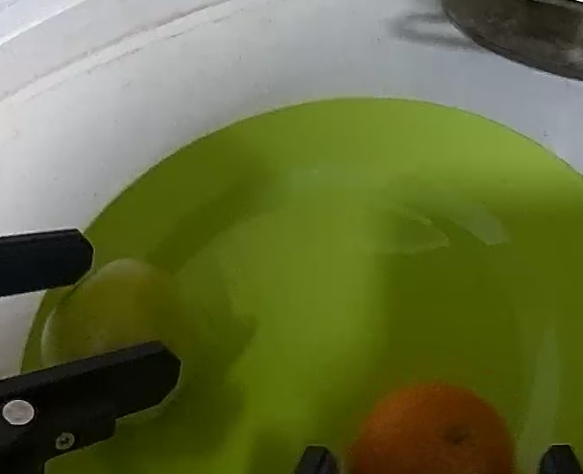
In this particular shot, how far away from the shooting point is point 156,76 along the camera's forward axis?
0.33m

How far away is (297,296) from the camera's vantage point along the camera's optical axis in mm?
192

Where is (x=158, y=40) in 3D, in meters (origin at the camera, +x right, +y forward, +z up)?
(-0.100, 0.360, 0.138)

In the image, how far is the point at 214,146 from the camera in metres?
0.23

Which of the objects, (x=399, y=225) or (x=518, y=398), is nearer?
(x=518, y=398)

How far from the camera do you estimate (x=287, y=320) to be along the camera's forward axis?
7.33 inches

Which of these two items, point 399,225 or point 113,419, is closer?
point 113,419

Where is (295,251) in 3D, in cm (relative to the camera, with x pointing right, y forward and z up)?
(0.2, 20.4, -0.6)

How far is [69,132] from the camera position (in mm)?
314

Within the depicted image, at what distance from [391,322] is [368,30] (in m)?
0.20

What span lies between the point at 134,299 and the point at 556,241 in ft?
0.45

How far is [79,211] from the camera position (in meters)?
0.26

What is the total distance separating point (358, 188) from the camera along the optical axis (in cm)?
21.4

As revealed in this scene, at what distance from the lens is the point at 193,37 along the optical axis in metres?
0.35

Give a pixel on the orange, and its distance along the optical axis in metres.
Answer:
(432,463), 0.113 metres

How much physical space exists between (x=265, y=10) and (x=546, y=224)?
0.26m

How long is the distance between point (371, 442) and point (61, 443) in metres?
0.07

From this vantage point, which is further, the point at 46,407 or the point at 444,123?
the point at 444,123
